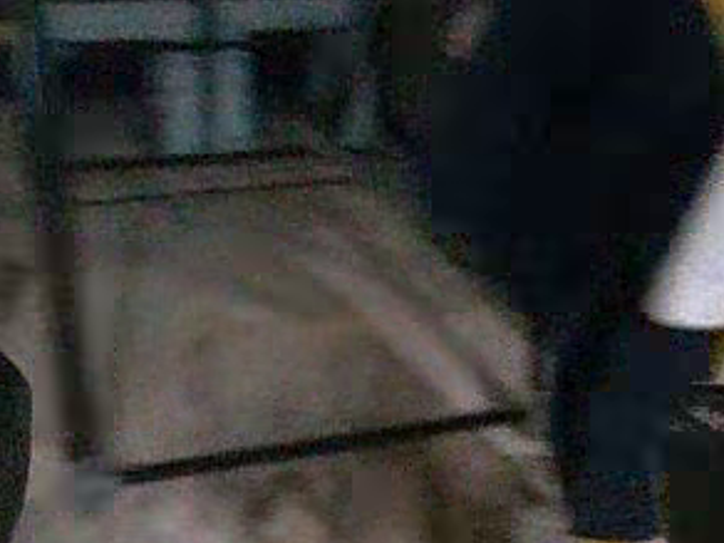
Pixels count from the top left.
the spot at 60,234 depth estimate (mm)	947
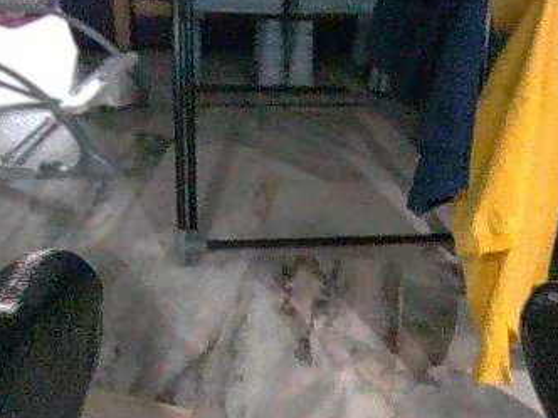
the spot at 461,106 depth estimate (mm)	688
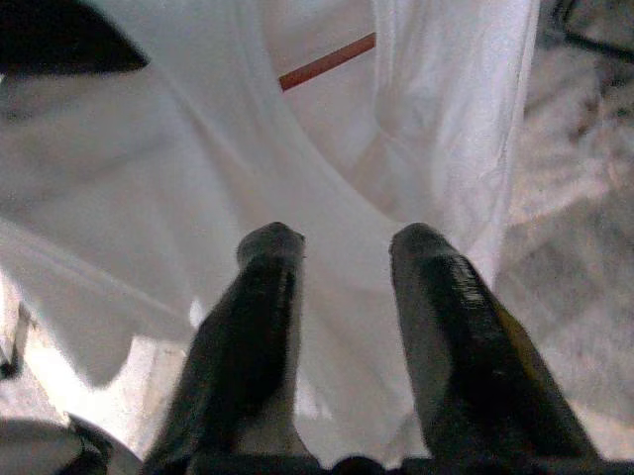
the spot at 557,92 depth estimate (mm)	969
